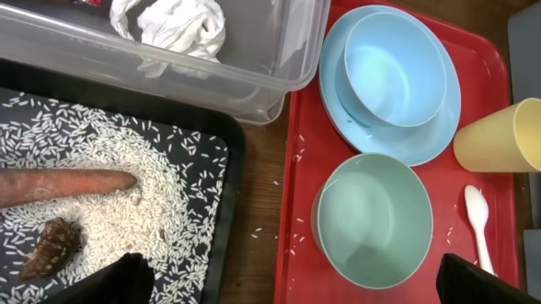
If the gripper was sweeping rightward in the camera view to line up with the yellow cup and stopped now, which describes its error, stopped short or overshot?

stopped short

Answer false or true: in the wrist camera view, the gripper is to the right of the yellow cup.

false

